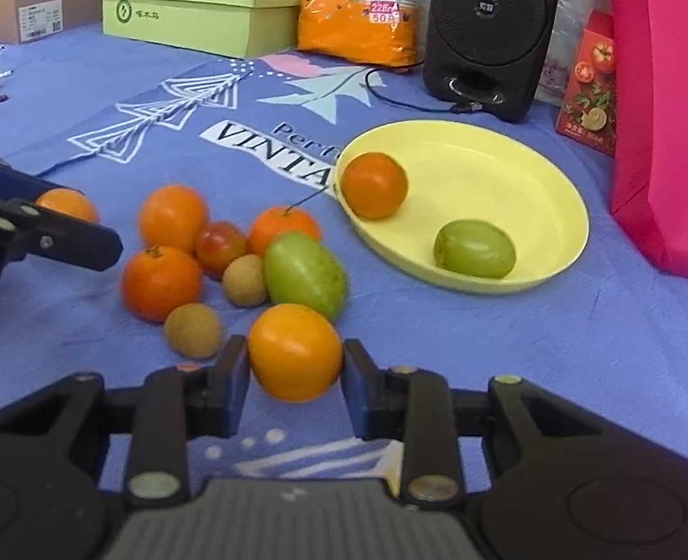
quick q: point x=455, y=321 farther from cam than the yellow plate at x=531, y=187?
No
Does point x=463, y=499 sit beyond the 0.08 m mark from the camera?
No
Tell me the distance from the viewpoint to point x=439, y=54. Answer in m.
0.442 m
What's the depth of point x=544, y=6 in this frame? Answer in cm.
36.1 cm
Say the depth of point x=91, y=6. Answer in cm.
60.3 cm
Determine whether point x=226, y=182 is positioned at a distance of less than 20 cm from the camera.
No
